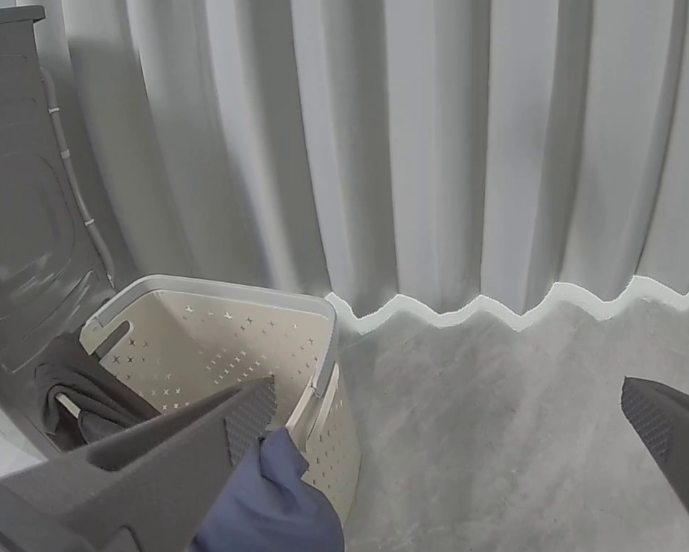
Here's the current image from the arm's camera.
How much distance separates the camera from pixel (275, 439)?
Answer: 34.4 cm
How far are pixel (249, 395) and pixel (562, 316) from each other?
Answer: 94.6 cm
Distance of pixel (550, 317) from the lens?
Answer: 86.3 cm
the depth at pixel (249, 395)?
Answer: 11.2 cm
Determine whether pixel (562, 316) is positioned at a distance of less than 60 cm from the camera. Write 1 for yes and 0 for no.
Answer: 0
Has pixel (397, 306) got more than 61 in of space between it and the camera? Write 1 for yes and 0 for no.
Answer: 0
